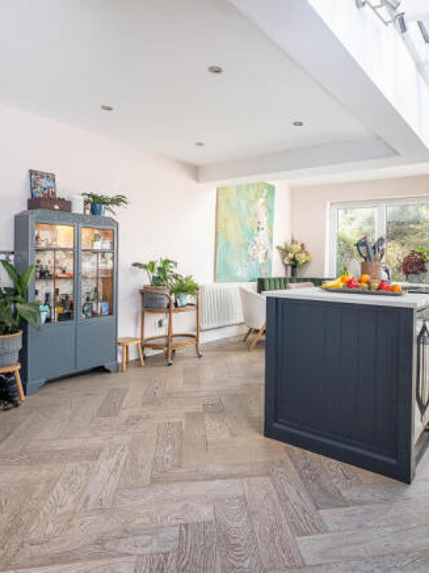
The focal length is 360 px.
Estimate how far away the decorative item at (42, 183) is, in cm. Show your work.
Endpoints: (34, 169), (34, 197)
True span ≈ 25.7 cm
Span in the image = 197 - 169 = 28 px
Depth = focal length × true span / span in the image = 360 × 25.7 / 28 = 330.4 cm
